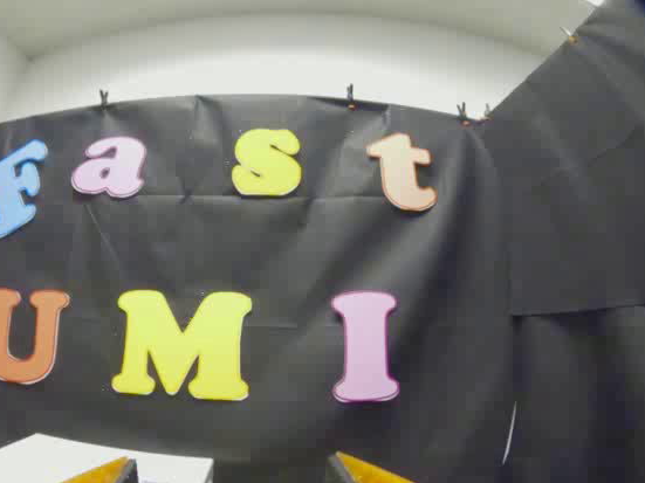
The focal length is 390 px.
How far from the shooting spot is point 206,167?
1042 millimetres

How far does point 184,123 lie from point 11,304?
82.4cm

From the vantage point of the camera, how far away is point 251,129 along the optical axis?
3.651 feet

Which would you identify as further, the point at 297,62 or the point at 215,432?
the point at 297,62

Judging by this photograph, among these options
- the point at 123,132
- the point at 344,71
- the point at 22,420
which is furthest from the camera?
the point at 344,71

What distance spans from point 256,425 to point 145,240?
0.631 metres

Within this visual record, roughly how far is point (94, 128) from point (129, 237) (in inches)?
19.34

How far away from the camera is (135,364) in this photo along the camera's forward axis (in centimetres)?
81.6

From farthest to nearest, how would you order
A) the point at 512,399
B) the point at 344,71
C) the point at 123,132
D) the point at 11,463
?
the point at 344,71, the point at 123,132, the point at 512,399, the point at 11,463

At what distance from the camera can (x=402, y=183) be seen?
1107 mm

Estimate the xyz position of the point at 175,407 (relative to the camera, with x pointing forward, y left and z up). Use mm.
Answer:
(789, 354, -464)

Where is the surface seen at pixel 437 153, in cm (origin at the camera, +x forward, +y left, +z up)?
(117.0, -38.8, 33.6)

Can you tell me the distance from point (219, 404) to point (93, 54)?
1.881 m

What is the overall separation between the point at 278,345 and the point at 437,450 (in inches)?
21.94

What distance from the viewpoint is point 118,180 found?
0.979 meters

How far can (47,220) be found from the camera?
0.885 m

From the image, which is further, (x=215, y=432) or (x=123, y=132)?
(x=123, y=132)

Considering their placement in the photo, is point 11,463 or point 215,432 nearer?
point 11,463

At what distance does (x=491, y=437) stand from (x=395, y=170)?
0.920 m

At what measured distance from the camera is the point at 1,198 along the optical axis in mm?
864

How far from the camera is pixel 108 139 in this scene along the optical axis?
1.023 m

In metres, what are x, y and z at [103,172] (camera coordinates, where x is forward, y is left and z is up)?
(0.987, 0.635, 0.270)

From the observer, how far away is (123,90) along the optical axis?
3.721ft
